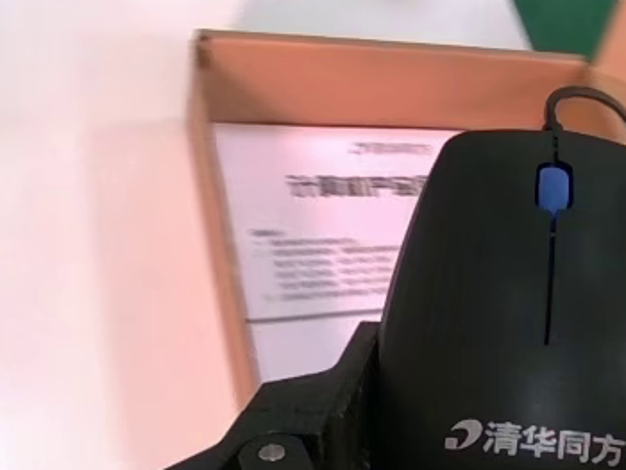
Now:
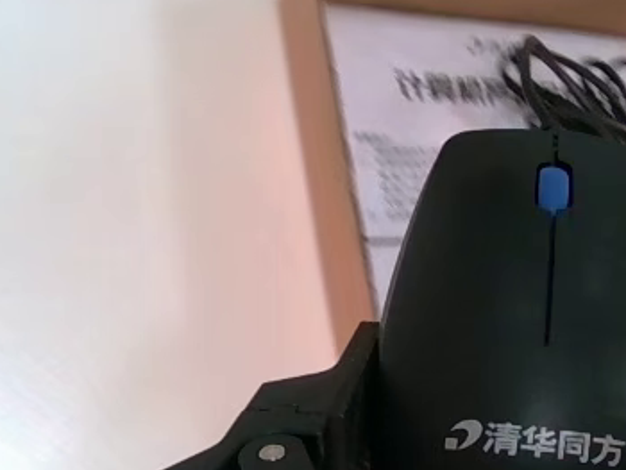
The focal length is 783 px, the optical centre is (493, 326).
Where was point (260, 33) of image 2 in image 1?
[173, 151]
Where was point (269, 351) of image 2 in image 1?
[183, 427]
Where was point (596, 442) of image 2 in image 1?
moved
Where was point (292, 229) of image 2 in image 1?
[203, 319]
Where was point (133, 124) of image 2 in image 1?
[60, 239]
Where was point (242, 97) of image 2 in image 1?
[157, 208]
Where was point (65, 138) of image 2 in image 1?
out of view
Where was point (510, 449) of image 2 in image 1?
moved
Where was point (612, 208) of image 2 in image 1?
on the gripper
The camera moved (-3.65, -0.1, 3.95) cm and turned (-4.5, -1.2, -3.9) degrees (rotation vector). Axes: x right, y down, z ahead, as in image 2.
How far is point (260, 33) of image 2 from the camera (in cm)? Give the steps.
Match in image 1: (173, 151)
Lens distortion: small
With the camera's turn undone = (173, 151) rotated by (4.5, 1.2, 3.9) degrees = (200, 66)
Shift in x = 200 - 260 = -60 px
Pixels from centre = 200 - 493 = -293 px
Depth = (focal length · move right - pixels from centre · move ahead) / shift = (783 · (-3.65) - (-293) · 3.95) / (-60) = (-2857.95 - (-1157.35)) / (-60) = -1700.6 / (-60) = 28.3 cm
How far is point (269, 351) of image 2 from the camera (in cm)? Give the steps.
Match in image 1: (183, 427)
Lens distortion: small
With the camera's turn undone = (183, 427) rotated by (4.5, 1.2, 3.9) degrees = (200, 344)
Shift in x = 200 - 269 = -69 px
Pixels from centre = 200 - 493 = -293 px
Depth = (focal length · move right - pixels from centre · move ahead) / shift = (783 · (-3.65) - (-293) · 3.95) / (-69) = (-2857.95 - (-1157.35)) / (-69) = -1700.6 / (-69) = 24.6 cm
